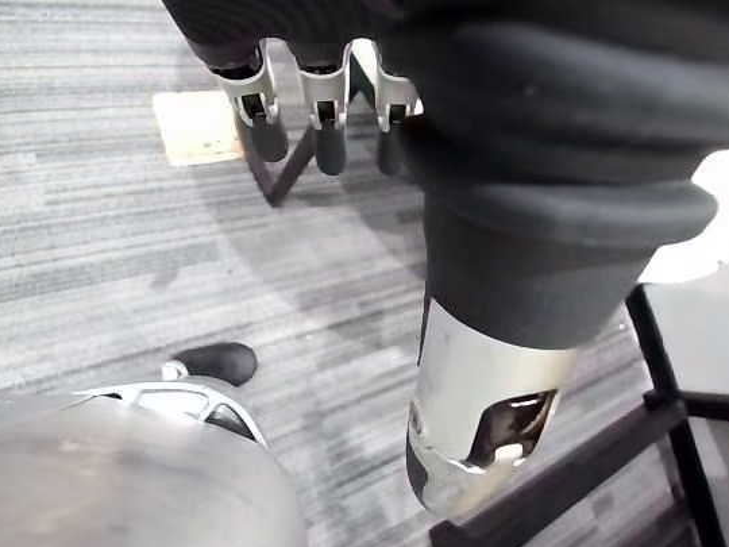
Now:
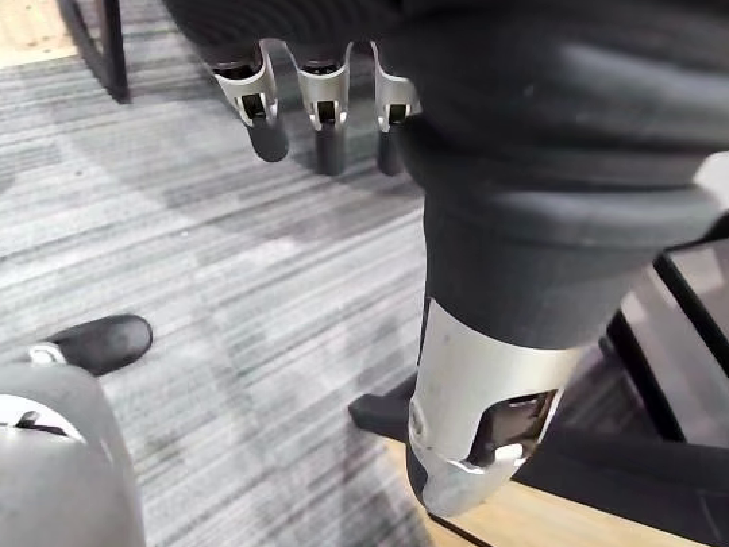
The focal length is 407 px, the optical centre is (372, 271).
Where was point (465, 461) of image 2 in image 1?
on the gripper
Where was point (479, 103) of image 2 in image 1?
on the gripper
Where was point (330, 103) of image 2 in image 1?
on the gripper
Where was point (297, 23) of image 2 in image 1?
on the gripper
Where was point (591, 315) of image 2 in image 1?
on the gripper
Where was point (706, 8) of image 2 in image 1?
on the gripper
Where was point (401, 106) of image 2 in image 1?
on the gripper
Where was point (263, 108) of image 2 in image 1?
on the gripper
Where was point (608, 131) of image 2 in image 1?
on the gripper
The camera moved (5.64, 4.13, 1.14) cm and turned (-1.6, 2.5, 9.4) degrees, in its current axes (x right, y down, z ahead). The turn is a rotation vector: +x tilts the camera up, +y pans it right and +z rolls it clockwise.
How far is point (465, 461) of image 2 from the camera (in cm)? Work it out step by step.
Match in image 1: it moves with the camera, so can't triangulate
Estimated depth ~ 8.1 cm
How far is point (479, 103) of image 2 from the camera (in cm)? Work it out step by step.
Match in image 1: it moves with the camera, so can't triangulate
Estimated depth ~ 5.5 cm
